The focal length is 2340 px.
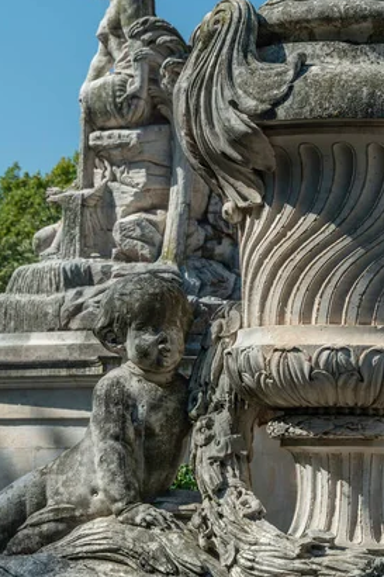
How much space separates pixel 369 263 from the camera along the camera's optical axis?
8.65m

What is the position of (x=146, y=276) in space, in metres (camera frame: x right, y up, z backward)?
(-0.18, 0.05, -9.31)

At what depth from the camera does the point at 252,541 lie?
28.1ft

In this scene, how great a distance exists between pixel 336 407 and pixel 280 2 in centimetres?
161

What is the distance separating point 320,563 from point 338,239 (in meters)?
1.20

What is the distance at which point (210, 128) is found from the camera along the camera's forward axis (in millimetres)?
8825

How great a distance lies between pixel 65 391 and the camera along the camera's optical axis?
57.0ft

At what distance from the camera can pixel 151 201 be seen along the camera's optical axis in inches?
745

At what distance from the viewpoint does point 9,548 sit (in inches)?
370

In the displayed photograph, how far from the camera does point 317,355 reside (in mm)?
8472

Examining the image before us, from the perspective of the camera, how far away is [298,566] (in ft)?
27.4

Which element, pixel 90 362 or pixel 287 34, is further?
pixel 90 362

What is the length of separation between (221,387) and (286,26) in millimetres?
1415

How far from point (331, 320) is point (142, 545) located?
1.11 m

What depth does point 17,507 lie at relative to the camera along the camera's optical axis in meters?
9.44

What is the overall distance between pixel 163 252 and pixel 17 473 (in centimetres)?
213

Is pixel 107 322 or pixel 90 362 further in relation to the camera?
pixel 90 362

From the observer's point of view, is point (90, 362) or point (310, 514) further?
point (90, 362)

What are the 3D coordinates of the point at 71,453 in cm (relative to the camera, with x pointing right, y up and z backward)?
(-48, -66, -937)

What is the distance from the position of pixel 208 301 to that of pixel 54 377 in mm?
1288

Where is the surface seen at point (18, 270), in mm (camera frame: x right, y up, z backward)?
(-1390, 141, -18848)
